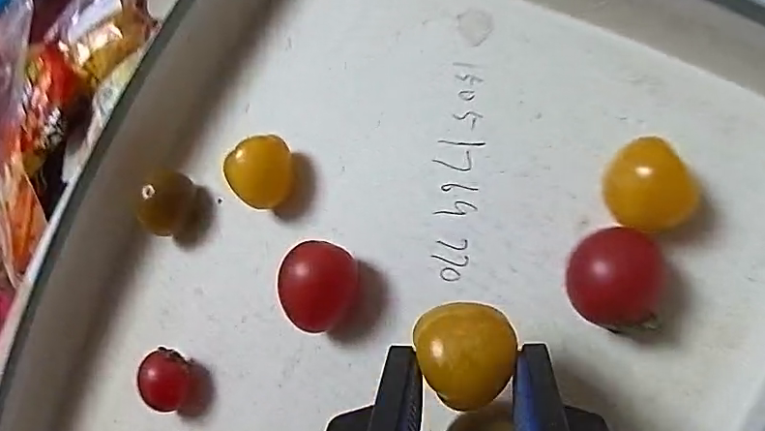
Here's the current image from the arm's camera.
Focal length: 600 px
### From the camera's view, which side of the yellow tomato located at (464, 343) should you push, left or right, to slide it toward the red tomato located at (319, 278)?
right

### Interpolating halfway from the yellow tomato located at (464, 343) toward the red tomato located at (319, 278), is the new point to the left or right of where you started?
left

